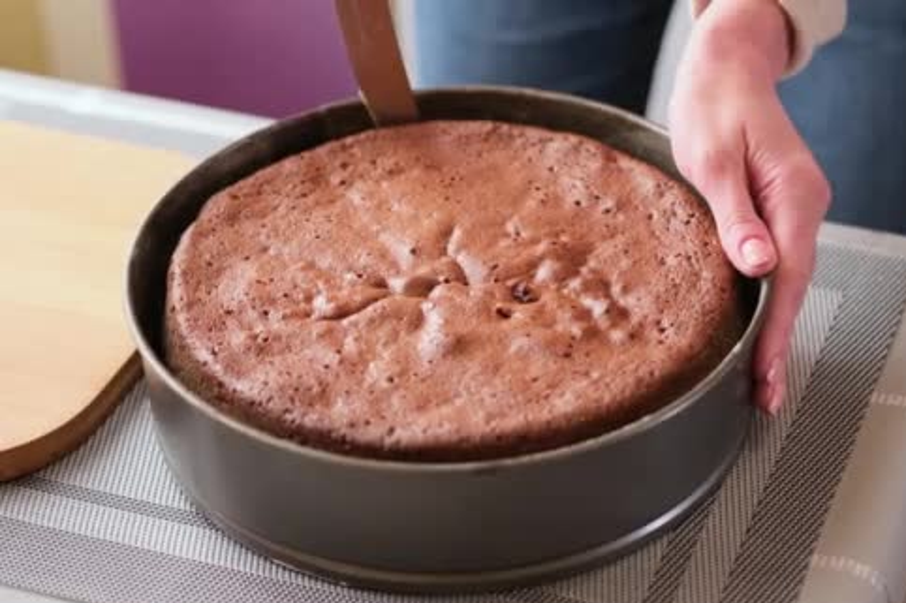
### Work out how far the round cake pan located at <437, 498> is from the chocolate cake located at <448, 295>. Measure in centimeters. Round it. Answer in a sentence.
The distance of the round cake pan located at <437, 498> from the chocolate cake located at <448, 295> is about 11 cm.

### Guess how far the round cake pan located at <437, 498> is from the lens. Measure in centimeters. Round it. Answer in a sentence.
In camera coordinates, the round cake pan located at <437, 498> has a depth of 88 cm.

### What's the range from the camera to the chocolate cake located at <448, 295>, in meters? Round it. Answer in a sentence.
The range from the camera to the chocolate cake located at <448, 295> is 0.95 m.

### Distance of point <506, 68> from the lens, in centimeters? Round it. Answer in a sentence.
From the viewpoint of this photo, point <506, 68> is 130 cm away.

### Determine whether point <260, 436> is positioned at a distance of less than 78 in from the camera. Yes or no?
yes

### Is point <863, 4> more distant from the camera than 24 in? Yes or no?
yes

